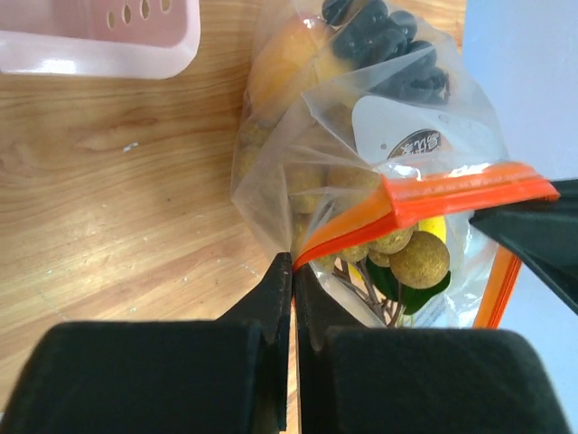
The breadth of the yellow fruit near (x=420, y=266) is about 2.6 cm.
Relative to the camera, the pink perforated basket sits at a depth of 13.7 cm.
